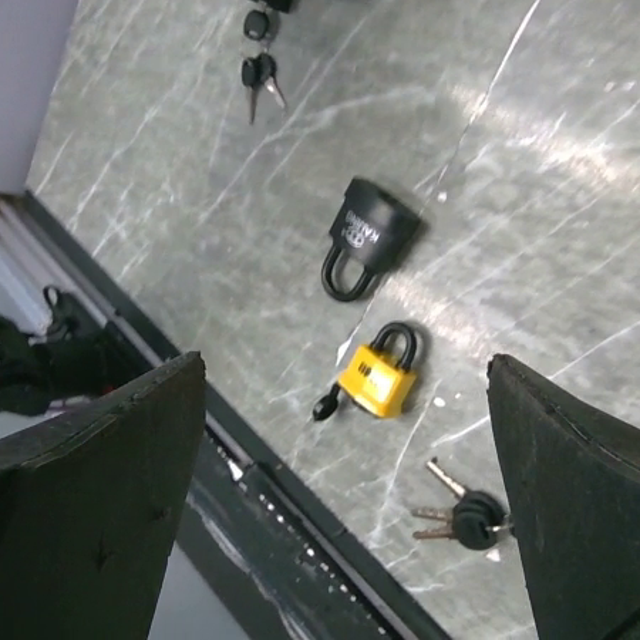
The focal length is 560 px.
**Question:** Relative to the yellow padlock at (379,377), tell me if the key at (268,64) is right or left in the image.
**Answer:** left

**Question:** which way does the black padlock at (373,228) move in the image to get to the yellow padlock at (379,377), up or down?
**Answer:** down

**Question:** Is the black padlock at (373,228) thinner than 2 cm in width? Answer yes or no.
**Answer:** no

